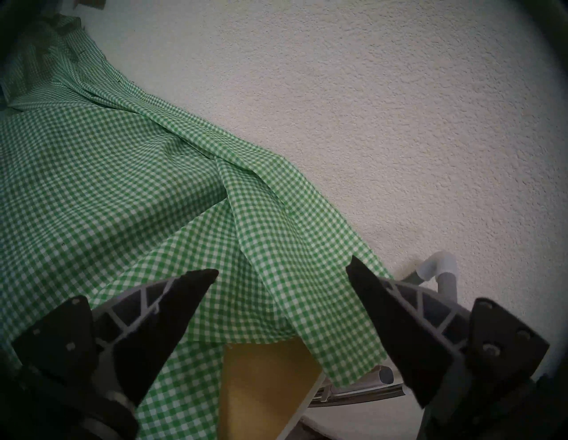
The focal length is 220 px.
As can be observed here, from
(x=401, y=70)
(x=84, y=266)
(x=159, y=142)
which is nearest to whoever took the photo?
(x=84, y=266)

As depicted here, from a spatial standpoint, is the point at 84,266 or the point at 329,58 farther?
the point at 329,58

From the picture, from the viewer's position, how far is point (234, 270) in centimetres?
16.2

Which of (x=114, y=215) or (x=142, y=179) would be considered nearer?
(x=114, y=215)

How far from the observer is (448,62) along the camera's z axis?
0.423ft

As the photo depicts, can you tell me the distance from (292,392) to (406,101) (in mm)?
230

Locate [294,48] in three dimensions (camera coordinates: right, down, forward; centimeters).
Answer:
(1.2, -15.3, 18.0)

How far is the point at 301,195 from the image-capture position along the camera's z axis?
0.20 meters

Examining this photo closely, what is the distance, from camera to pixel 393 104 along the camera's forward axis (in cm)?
16.5

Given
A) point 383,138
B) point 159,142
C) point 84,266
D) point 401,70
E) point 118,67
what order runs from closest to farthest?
point 84,266, point 401,70, point 383,138, point 159,142, point 118,67

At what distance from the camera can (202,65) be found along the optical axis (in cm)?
23.3

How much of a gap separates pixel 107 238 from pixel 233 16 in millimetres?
235

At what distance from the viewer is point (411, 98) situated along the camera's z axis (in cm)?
15.6

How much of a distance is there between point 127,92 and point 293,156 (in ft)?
1.00

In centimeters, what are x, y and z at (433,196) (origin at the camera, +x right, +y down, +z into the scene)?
(13.6, -1.8, 17.9)

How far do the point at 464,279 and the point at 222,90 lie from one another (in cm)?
33.1

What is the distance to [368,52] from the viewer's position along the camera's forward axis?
155 mm

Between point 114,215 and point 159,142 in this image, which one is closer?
point 114,215

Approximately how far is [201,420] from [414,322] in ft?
0.38

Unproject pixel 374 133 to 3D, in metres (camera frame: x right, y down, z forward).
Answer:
(0.083, -0.072, 0.183)

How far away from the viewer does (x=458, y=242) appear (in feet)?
0.59

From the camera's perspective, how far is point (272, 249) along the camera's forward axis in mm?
165

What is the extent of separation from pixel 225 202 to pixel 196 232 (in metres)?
0.04
